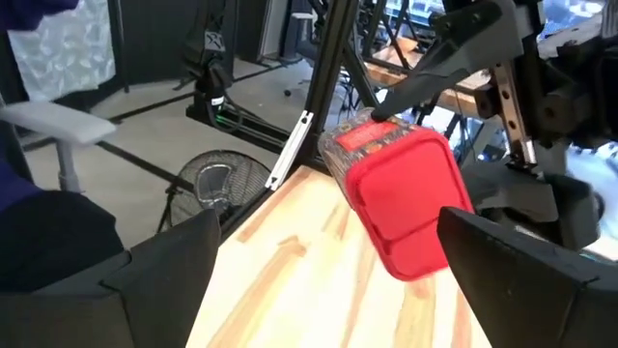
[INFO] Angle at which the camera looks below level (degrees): 33
